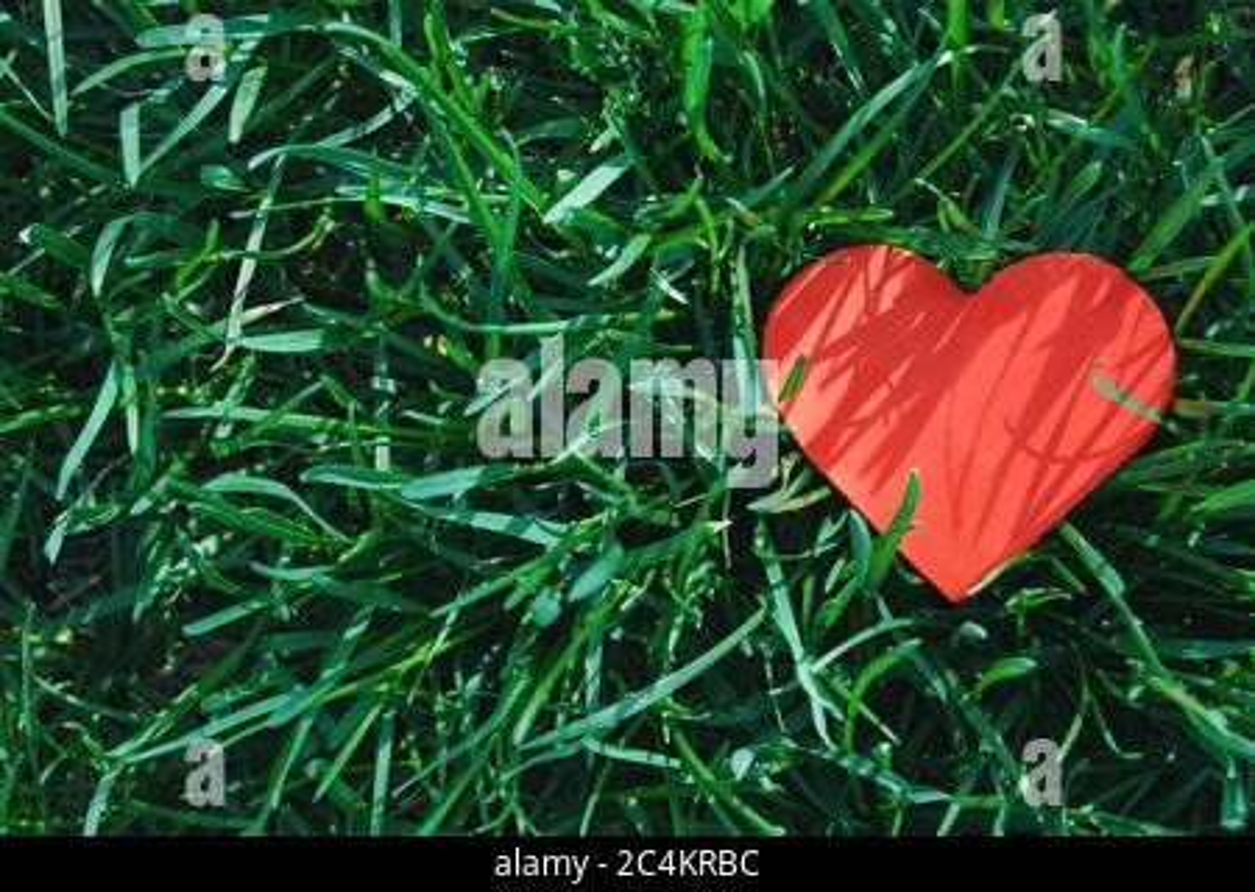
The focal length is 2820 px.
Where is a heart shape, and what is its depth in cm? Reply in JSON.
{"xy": [969, 394], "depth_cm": 69.2}
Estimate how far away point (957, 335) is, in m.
0.693
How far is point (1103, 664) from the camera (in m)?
0.708
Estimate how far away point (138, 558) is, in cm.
73.6
